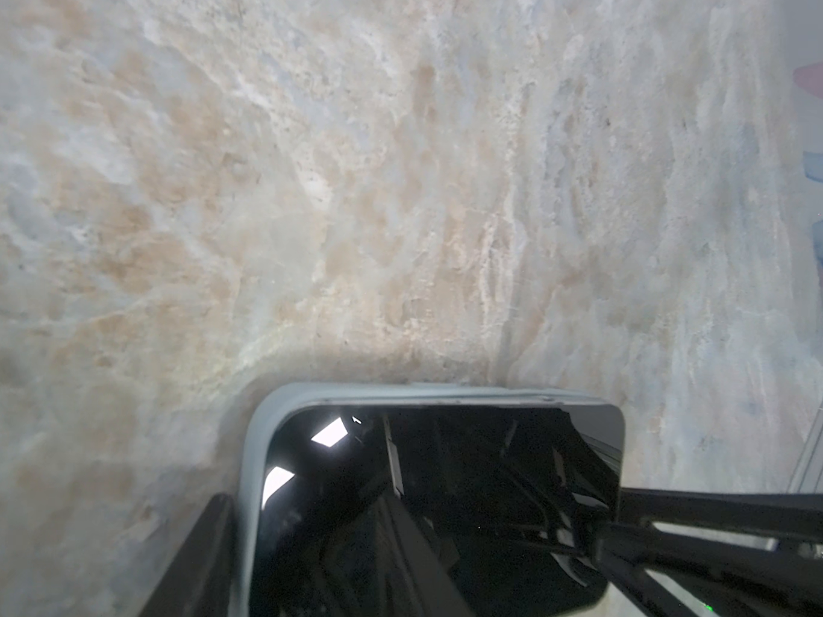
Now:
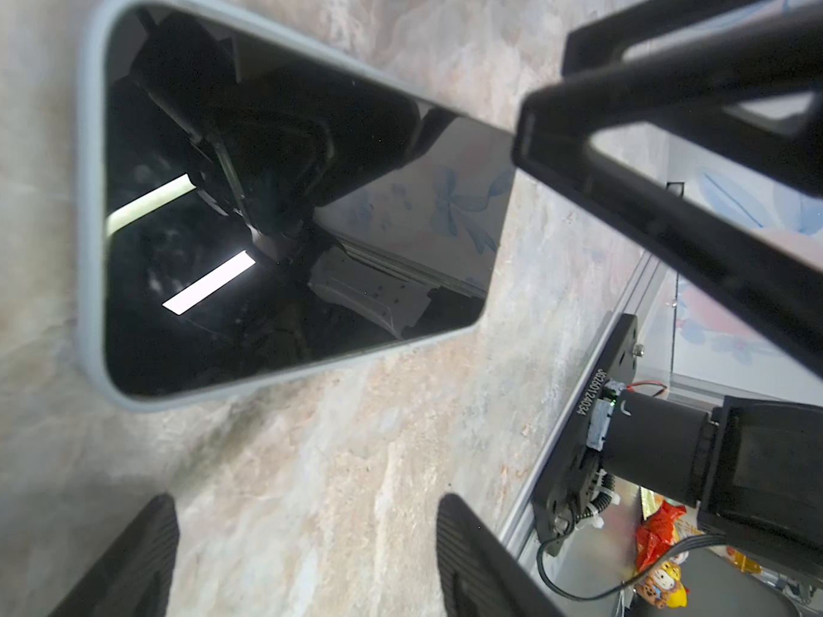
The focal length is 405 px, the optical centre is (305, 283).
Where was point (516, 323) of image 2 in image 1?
hidden
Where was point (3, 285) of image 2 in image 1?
out of view
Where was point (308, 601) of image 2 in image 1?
out of view
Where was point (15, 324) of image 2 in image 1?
out of view
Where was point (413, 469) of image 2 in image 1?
out of view
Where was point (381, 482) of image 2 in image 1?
out of view
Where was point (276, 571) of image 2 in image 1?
out of view
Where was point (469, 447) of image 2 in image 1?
out of view
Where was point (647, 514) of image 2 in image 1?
out of view
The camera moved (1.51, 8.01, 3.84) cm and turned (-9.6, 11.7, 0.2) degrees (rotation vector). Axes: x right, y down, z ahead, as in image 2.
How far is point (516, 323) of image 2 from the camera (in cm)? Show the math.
Match in image 1: hidden, so can't triangulate
Depth by eye: about 21.6 cm
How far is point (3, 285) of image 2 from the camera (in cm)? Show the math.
Match in image 1: out of view, so can't triangulate
Depth by eye: about 7.2 cm
